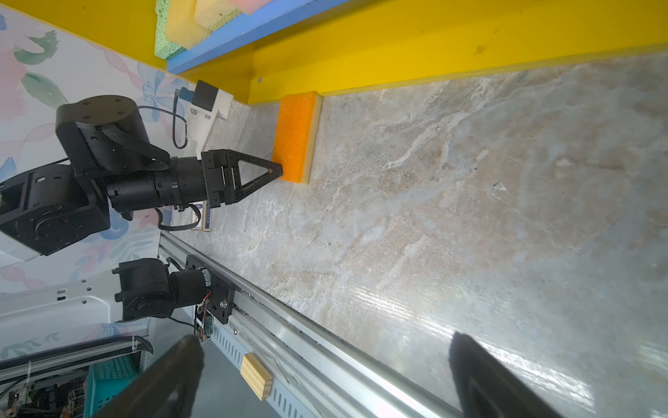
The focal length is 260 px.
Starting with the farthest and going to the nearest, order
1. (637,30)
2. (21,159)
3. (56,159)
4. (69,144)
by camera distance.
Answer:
(56,159), (21,159), (69,144), (637,30)

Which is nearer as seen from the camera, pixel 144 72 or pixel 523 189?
pixel 523 189

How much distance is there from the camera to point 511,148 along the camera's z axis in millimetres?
220

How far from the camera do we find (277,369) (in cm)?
38.1

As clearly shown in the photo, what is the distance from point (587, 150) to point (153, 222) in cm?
86.2

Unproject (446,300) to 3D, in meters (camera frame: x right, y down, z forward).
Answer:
(0.102, 0.078, 0.247)

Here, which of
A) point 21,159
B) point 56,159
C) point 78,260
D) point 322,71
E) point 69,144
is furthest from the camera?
point 78,260

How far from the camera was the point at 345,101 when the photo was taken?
1.092ft

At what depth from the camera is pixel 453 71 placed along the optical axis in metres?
0.240

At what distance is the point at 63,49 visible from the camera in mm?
528

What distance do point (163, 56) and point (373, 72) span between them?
0.282m

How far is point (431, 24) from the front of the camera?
25.4 centimetres

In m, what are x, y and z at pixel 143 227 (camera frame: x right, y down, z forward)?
(-0.515, 0.046, 0.699)

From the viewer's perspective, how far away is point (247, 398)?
0.422 metres

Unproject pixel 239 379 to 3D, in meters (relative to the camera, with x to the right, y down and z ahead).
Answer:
(-0.157, 0.262, 0.439)

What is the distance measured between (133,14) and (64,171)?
20.4 cm

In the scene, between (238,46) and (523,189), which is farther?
(238,46)

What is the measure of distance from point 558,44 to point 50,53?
2.751 ft

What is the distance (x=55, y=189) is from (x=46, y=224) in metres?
0.034

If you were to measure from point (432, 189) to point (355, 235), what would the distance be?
100mm

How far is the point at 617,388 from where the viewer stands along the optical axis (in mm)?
179

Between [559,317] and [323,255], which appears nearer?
[559,317]

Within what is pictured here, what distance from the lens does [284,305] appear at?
0.392m
